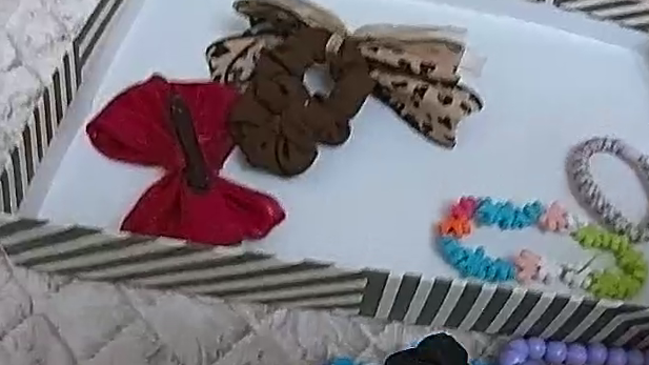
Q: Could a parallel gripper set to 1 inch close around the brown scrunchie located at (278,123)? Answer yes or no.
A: no
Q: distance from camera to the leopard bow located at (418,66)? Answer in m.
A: around 0.294 metres
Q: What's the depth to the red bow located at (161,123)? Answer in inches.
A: around 10.5 inches
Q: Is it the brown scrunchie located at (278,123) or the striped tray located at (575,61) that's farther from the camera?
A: the striped tray
